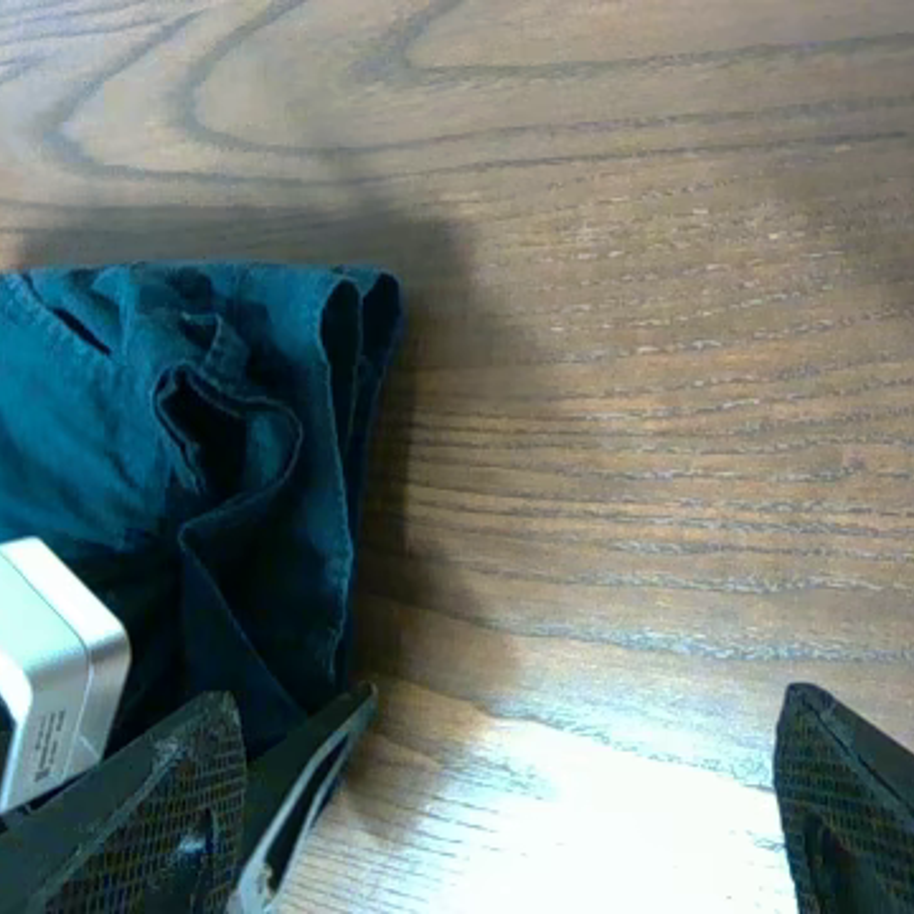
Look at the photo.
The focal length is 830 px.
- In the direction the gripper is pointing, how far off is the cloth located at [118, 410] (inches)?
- 6.7 inches
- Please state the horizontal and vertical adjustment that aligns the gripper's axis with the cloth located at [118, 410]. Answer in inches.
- left by 4.8 inches, down by 1.0 inches
